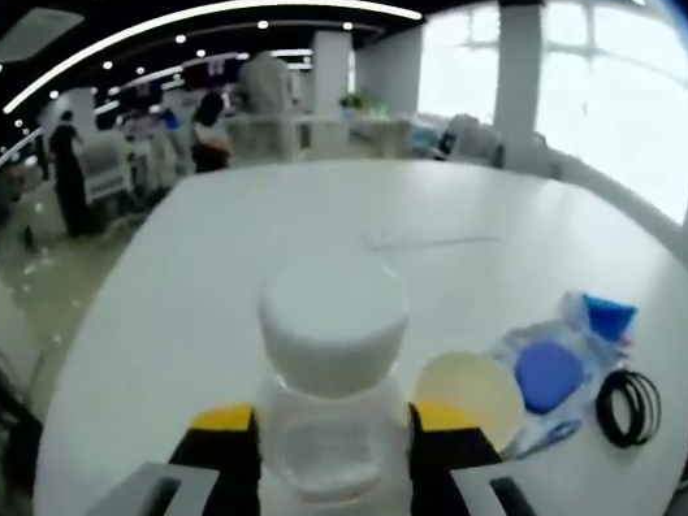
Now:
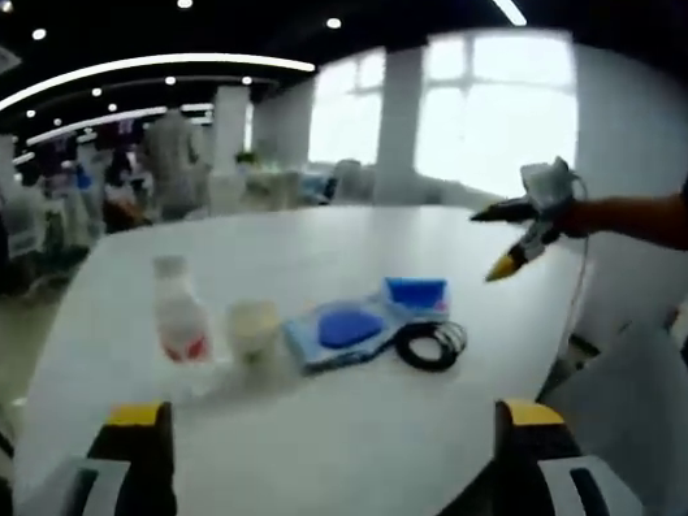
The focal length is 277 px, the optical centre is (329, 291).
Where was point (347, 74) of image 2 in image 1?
[458, 26]
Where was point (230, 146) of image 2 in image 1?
[333, 91]
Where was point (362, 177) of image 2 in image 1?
[479, 136]
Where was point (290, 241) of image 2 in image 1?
[437, 202]
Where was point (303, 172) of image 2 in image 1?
[414, 122]
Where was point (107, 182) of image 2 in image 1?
[197, 124]
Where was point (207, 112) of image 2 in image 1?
[305, 58]
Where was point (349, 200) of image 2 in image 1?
[467, 158]
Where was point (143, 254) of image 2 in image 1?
[235, 200]
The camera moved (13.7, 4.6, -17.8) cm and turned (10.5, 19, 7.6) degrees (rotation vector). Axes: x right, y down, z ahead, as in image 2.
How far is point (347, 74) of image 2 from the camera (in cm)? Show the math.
Match in image 1: (458, 26)
Lens distortion: too large to triangulate
Depth by eye ≈ 322.6 cm
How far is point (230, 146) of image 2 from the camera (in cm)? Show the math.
Match in image 1: (333, 91)
Lens distortion: too large to triangulate
Depth by eye ≈ 474.6 cm
